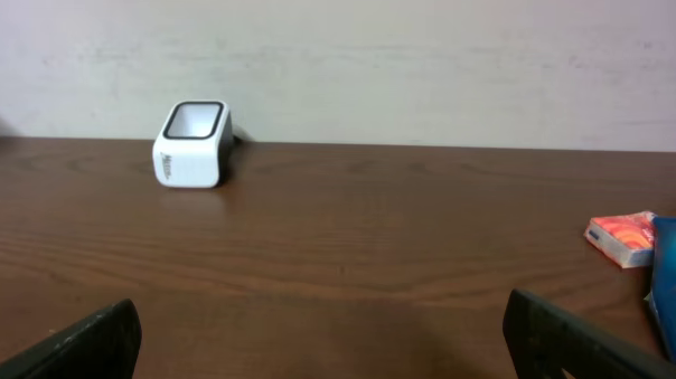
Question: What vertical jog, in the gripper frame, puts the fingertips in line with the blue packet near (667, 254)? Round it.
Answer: 10 cm down

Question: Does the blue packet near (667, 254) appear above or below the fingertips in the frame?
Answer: above

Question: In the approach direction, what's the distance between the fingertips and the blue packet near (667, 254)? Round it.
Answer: 18 cm

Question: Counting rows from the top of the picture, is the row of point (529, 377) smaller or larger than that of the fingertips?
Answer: larger

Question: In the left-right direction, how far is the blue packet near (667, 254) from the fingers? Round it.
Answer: 29 cm right

